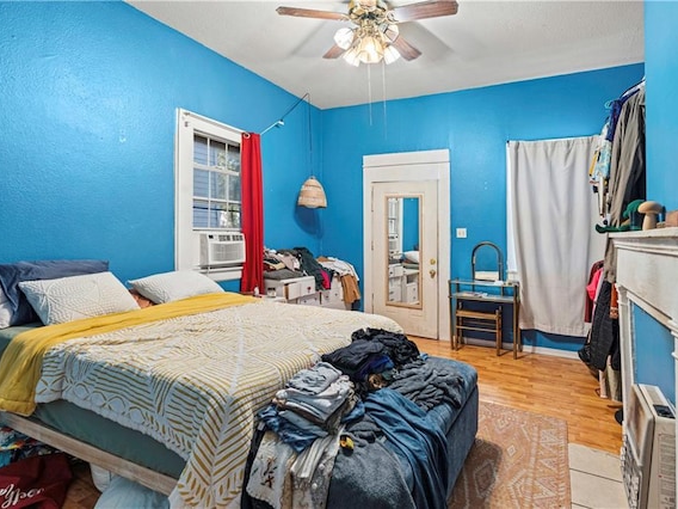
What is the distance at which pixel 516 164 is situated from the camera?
415 centimetres

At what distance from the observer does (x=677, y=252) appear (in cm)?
105

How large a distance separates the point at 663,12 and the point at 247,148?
323 cm

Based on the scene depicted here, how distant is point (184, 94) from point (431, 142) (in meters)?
2.80

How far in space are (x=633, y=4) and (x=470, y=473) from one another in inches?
135

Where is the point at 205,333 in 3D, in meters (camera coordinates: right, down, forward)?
(-0.73, 0.43, 2.09)

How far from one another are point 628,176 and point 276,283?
297 cm

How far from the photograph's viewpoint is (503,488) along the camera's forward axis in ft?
6.24

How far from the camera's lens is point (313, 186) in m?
4.69

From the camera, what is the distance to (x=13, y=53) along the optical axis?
2.30m

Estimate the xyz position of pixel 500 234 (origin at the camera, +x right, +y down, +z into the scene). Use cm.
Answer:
(180, -22, 434)

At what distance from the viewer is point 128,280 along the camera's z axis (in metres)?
2.96

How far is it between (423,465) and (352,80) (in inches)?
156

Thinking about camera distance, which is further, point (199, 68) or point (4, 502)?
point (199, 68)

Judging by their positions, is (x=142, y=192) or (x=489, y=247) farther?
(x=489, y=247)

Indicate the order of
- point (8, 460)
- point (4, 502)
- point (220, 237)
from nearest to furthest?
point (4, 502), point (8, 460), point (220, 237)

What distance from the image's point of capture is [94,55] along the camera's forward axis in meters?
2.72

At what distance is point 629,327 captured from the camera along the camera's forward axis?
211 cm

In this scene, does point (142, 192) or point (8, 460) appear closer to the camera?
point (8, 460)

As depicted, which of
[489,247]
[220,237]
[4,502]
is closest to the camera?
[4,502]

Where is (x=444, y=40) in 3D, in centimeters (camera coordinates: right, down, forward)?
(92, -187, 338)

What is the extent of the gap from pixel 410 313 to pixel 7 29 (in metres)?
4.37

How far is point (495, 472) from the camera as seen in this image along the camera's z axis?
203 centimetres
